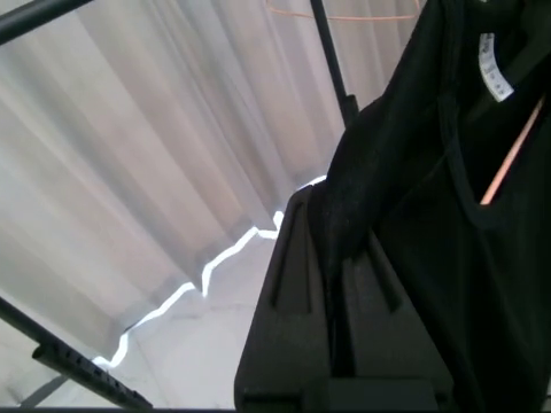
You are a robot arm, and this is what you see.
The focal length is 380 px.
(1) Estimate depth: the point at <385, 69>. Report lengths in m.
Solution: Roughly 1.83 metres
(2) Next: the point at <24, 200> or the point at <276, 170>, which is closer to the camera?
Solution: The point at <24, 200>
(3) Estimate the distance between the camera and the point at <108, 146>. Report lengths in m.
Solution: Roughly 1.23 metres
(4) When you look at this photo, can you tell me which of the two, the point at <0, 163> or the point at <129, 130>, is positioned farther away from the camera that took it?
Solution: The point at <129, 130>
(5) How far off is the point at <229, 68> from whoever took this picture? Report lengths in m.
Solution: Roughly 1.36 metres
(6) how far between the point at <229, 68> and the point at <276, 170>
Report lengths in m.
Solution: Roughly 0.46 metres
(7) Between the point at <108, 146> and the point at <24, 200>, what's the distance? Report lengths in m.
Solution: Roughly 0.29 metres
